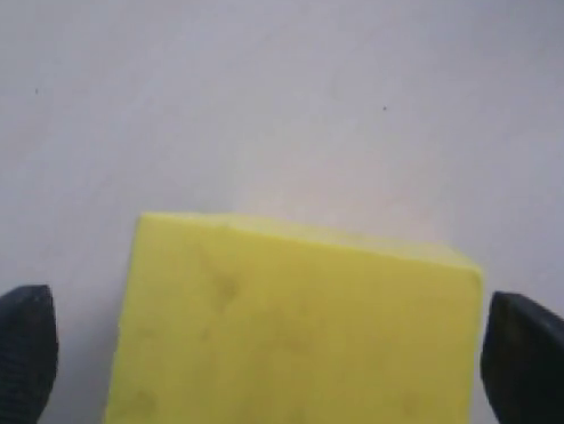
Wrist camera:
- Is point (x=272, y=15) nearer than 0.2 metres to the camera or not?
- yes
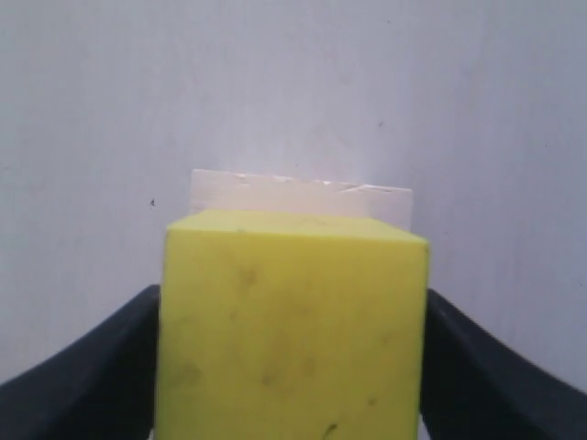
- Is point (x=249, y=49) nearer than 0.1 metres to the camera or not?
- no
